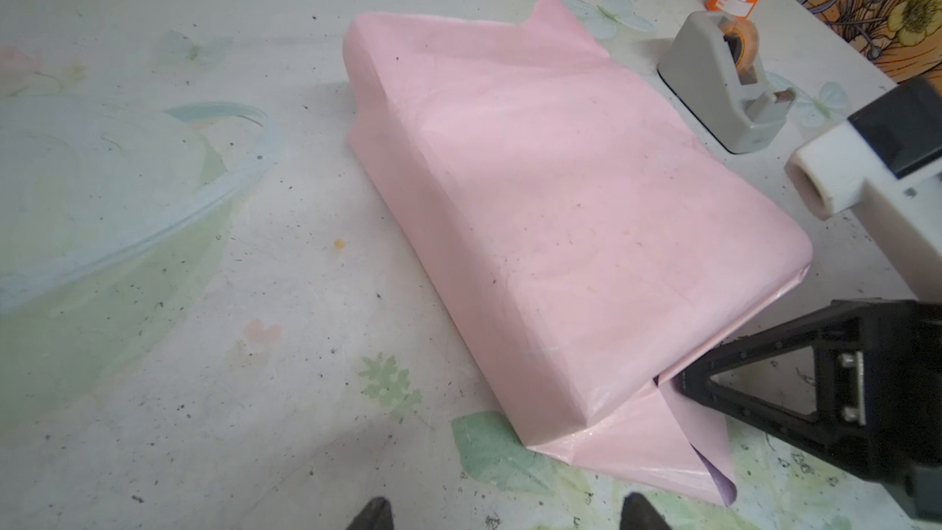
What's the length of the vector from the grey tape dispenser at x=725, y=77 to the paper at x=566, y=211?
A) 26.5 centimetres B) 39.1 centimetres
A
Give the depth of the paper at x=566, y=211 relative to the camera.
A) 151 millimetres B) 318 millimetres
A
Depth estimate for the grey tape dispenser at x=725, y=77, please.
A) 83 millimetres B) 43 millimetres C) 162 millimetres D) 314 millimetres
D
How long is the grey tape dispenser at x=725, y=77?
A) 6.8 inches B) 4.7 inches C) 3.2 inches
B
